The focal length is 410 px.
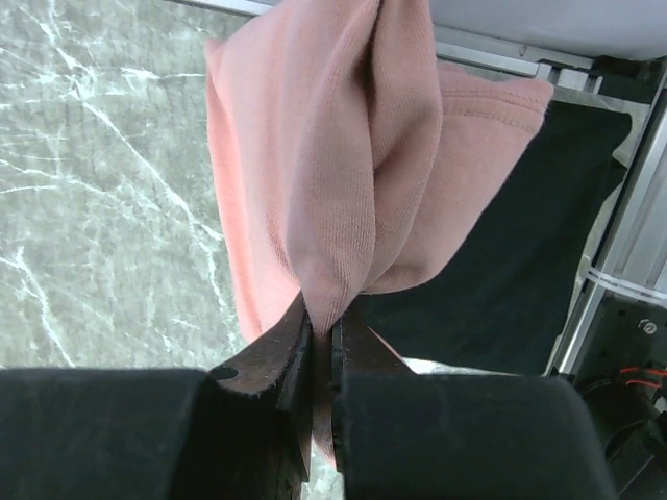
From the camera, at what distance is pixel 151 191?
1.185 feet

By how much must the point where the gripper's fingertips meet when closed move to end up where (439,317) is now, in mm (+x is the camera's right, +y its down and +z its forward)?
(86, 39, 192)

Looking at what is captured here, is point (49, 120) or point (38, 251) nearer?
point (49, 120)

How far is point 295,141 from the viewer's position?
0.393 ft

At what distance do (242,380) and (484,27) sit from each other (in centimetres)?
33.4

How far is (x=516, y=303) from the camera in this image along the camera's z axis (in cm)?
33.2

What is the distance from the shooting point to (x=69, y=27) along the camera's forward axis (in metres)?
0.33

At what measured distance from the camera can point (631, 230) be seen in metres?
0.33

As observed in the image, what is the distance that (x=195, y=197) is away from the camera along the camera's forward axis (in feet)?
1.18

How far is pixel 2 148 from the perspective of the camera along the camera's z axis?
36.3 centimetres

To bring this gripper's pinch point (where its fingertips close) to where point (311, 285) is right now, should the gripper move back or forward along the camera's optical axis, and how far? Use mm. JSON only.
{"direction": "back", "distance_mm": 32}

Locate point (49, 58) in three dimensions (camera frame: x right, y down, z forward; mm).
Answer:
(-246, -159, 341)

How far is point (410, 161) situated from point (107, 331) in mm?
387

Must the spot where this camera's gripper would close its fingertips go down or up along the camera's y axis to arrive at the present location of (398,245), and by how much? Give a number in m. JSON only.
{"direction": "up", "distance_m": 0.019}

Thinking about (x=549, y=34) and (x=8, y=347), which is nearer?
(x=549, y=34)

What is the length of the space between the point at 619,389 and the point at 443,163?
32.3 cm

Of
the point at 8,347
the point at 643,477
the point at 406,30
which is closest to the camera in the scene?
the point at 406,30

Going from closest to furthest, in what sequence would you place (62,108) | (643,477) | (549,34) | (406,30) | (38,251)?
(406,30)
(643,477)
(549,34)
(62,108)
(38,251)

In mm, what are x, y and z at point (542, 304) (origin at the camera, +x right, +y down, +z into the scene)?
(162, 46, 330)

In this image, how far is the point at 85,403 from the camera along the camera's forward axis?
0.03 metres

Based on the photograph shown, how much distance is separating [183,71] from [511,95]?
286mm

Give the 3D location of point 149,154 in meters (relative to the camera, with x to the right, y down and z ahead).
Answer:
(-0.167, -0.081, 0.353)

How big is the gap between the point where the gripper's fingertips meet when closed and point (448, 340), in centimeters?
22.7

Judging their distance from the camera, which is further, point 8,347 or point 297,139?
point 8,347

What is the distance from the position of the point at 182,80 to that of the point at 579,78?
1.054ft

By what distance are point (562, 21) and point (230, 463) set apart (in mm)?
338

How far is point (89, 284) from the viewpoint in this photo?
1.276ft
